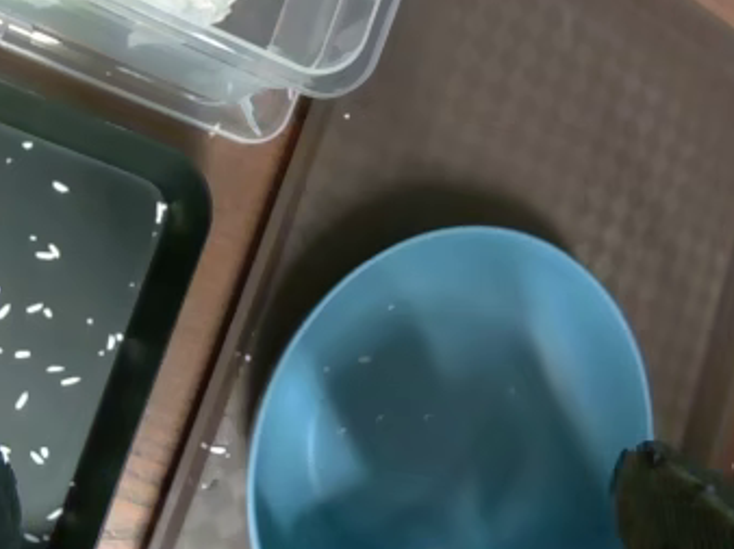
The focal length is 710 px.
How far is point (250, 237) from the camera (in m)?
0.31
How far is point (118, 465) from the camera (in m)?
0.28
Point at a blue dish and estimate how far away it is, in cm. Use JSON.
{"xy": [452, 411], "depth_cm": 34.5}
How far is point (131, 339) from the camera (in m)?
0.29
